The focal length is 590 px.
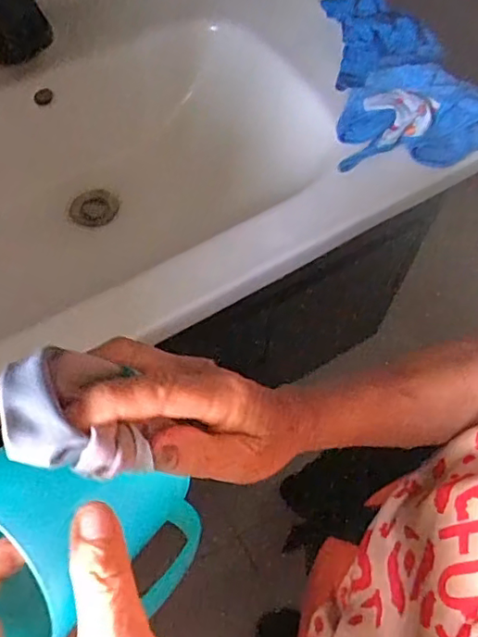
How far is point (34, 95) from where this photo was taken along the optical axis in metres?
0.68

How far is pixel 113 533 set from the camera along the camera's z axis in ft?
0.72

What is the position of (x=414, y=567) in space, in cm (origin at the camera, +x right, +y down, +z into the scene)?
(10.2, 14.5, 34.1)

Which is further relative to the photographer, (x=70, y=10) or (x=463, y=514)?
(x=70, y=10)

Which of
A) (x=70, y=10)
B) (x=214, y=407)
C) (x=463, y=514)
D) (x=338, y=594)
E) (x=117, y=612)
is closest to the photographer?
(x=117, y=612)

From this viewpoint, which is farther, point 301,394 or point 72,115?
point 72,115

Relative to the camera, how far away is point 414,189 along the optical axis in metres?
0.61

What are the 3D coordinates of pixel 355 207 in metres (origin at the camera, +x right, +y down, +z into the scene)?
(0.118, -0.112, 0.601)

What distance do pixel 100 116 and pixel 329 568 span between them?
0.58 meters

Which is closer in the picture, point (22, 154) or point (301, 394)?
point (301, 394)

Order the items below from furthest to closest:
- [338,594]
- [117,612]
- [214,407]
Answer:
1. [338,594]
2. [214,407]
3. [117,612]

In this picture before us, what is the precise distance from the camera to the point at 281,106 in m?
0.71

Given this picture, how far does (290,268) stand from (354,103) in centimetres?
18.7

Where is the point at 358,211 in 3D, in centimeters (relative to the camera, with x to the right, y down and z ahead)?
(12.1, -10.9, 60.2)

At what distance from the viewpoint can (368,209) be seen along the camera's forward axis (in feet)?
1.96

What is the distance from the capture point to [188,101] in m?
0.73

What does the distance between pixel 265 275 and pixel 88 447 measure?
1.186ft

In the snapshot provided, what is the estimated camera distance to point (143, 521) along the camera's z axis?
0.892 ft

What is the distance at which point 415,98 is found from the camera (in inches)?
23.42

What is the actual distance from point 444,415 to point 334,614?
0.533 feet

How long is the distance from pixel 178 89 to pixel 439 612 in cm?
62.7

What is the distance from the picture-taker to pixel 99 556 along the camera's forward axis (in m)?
0.21

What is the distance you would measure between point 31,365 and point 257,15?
0.60 metres
